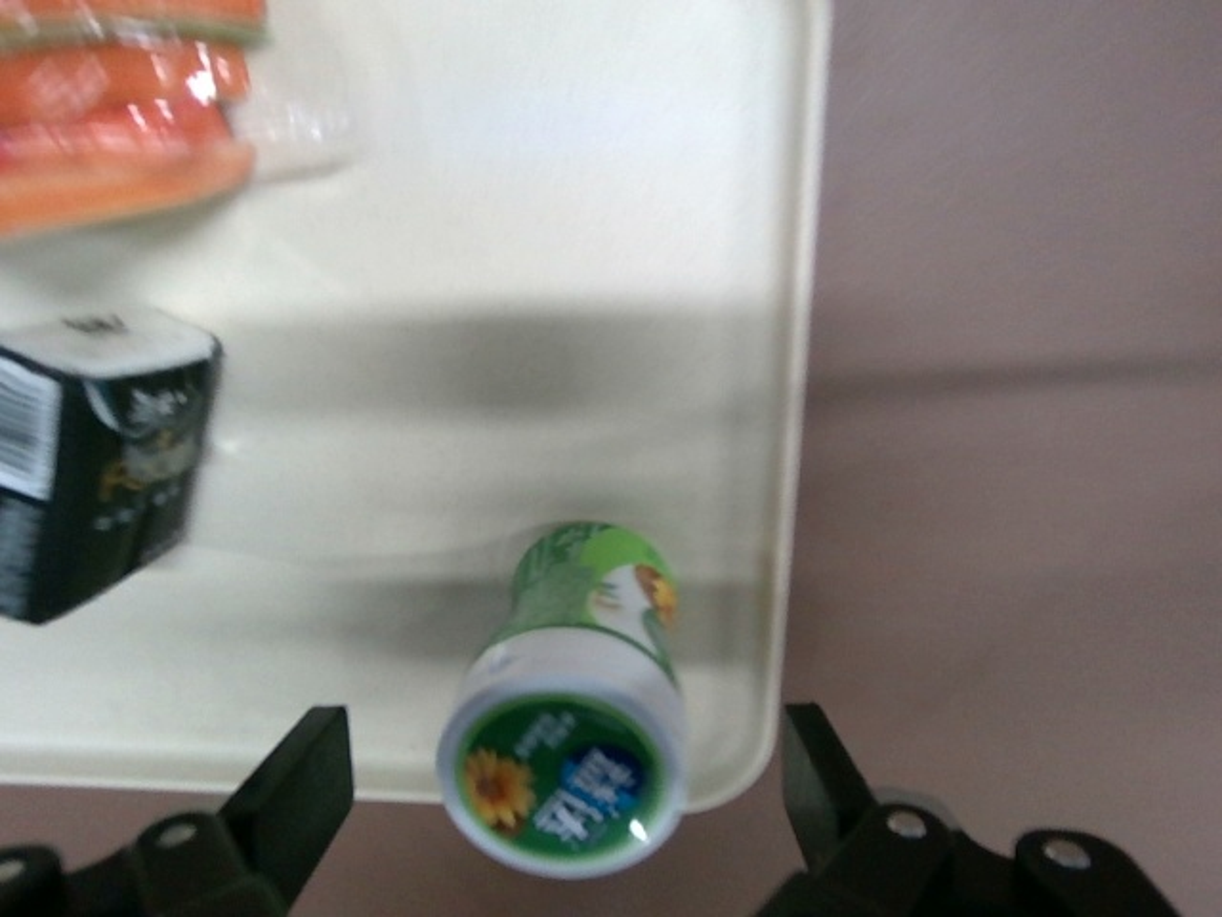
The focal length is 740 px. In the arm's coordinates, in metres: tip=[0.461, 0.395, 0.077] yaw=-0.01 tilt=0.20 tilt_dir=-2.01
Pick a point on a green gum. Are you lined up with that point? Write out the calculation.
Green gum: at (573, 717)
Where the gripper would land: (573, 712)
Gap right in the picture ≈ 0.001 m
Gap up in the picture ≈ 0.002 m
Picture right, in the arm's axes = (cos(yaw), sin(yaw)) = (cos(-0.01), sin(-0.01)) = (1.000, -0.010)
Picture up, in the arm's axes = (-sin(yaw), cos(yaw)) = (0.010, 1.000)
Move = gap right × picture right + gap up × picture up = 0.001 × (1.000, -0.010) + 0.002 × (0.010, 1.000) = (0.001, 0.002) m
Target = tip + move = (0.461, 0.395) + (0.001, 0.002) = (0.462, 0.397) m
Length of the move = √(0.001² + 0.002²) = 0.002 m
Lined up (within 0.02 m)? 0.002 < 0.02, so yes
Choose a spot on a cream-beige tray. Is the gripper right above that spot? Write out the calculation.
Cream-beige tray: at (573, 287)
Where the gripper would land: (573, 712)
Gap right in the picture ≈ -0.008 m
Gap up in the picture ≈ 0.080 m
Picture right, in the arm's axes = (cos(yaw), sin(yaw)) = (cos(-0.01), sin(-0.01)) = (1.000, -0.010)
Picture up, in the arm's axes = (-sin(yaw), cos(yaw)) = (0.010, 1.000)
Move = gap right × picture right + gap up × picture up = -0.008 × (1.000, -0.010) + 0.080 × (0.010, 1.000) = (-0.007, 0.080) m
Target = tip + move = (0.461, 0.395) + (-0.007, 0.080) = (0.454, 0.475) m
Length of the move = √((-0.007)² + 0.080²) = 0.080 m
Lined up (within 0.02 m)? 0.080 ≥ 0.02, so no
